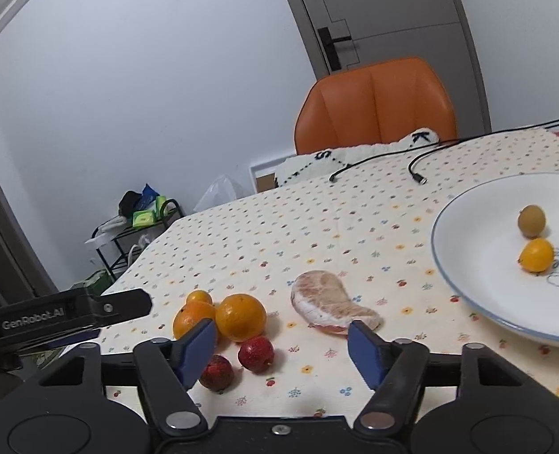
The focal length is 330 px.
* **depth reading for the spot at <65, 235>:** 221.2cm
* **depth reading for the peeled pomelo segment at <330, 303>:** 23.1cm
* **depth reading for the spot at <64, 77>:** 166.9cm
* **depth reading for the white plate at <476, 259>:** 22.0cm
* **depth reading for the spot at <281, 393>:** 19.1cm
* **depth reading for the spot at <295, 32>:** 146.9cm
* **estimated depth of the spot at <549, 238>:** 20.4cm
